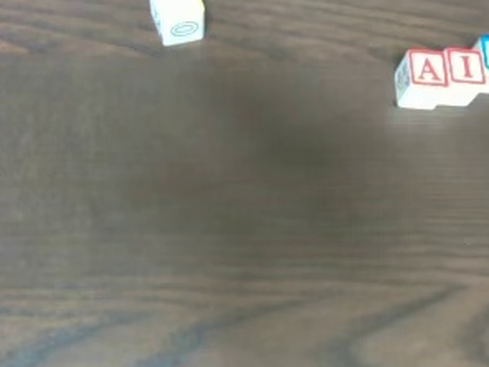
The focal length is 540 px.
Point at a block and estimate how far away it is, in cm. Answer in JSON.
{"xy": [177, 7], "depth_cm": 35.3}
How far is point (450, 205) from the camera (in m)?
0.396
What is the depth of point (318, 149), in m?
0.383
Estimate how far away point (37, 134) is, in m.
0.343
